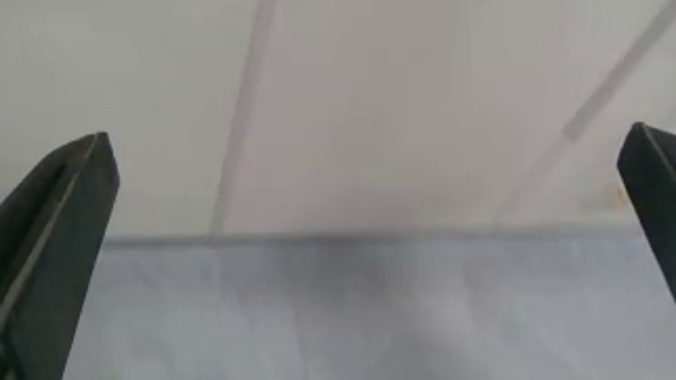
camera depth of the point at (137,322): 88.2 cm.
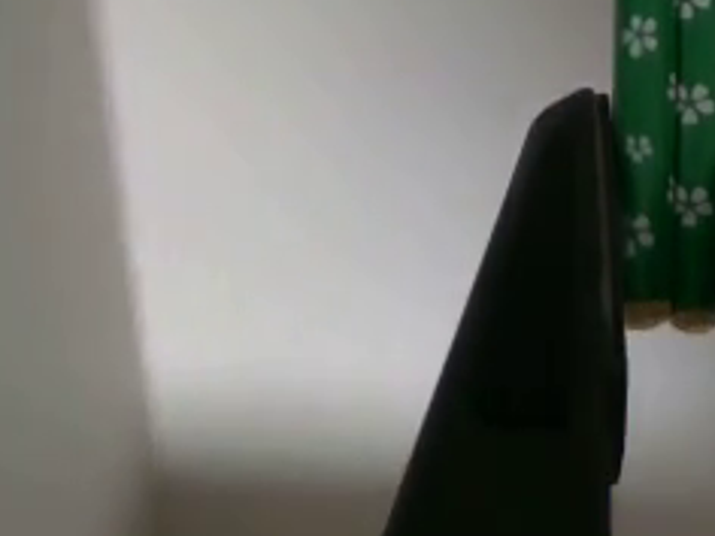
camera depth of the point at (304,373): 23.1 cm.
